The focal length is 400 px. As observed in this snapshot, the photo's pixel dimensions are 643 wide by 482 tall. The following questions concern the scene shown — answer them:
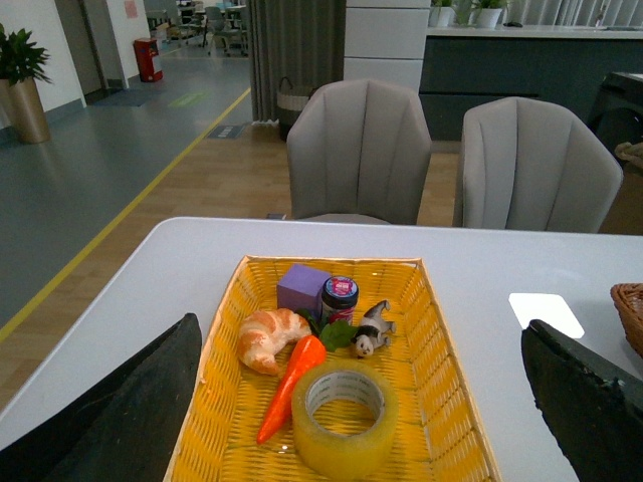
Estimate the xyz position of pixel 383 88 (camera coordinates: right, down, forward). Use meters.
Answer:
(0.200, -0.504, 1.278)

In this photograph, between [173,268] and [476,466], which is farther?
[173,268]

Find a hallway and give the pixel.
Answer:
[151,100]

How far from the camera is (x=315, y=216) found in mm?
1426

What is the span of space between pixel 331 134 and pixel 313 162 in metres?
0.11

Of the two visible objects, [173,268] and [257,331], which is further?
[173,268]

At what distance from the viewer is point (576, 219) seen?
44.41 inches

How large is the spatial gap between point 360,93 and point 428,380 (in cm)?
105.3

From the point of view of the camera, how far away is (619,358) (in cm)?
53.4

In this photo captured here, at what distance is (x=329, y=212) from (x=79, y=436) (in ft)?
4.59

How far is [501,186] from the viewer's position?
1.11 m

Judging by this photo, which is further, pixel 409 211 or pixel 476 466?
pixel 409 211

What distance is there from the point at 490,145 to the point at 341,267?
70.9 cm

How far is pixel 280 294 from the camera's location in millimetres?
544

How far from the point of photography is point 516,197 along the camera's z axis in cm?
114.0

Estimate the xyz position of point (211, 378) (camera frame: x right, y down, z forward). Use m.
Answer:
(-0.117, 0.141, 0.426)

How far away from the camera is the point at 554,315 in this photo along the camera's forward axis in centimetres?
61.2

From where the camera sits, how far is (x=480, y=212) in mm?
1064
